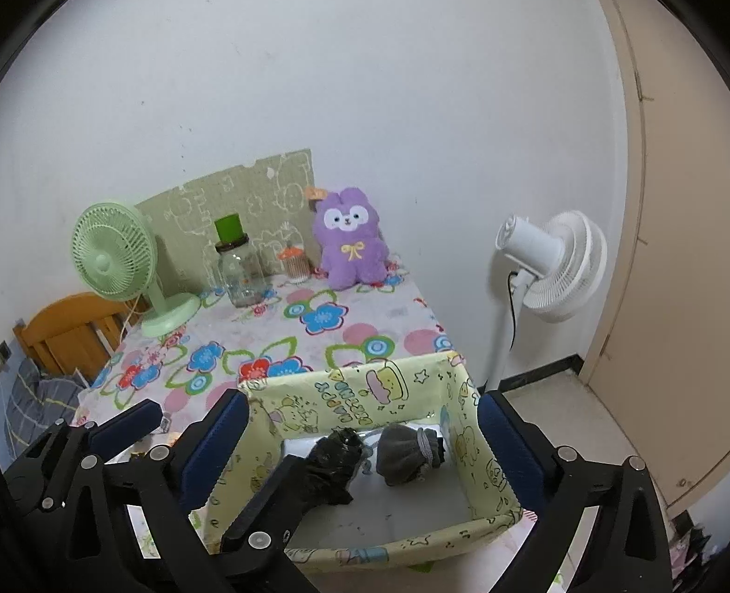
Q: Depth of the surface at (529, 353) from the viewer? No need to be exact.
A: about 1.02 m
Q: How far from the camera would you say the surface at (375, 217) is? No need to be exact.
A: about 0.58 m
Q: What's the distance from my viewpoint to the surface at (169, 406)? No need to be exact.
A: about 0.33 m
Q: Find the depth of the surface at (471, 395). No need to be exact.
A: about 0.19 m
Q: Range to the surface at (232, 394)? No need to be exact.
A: about 0.10 m
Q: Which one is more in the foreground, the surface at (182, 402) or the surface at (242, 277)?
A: the surface at (182, 402)
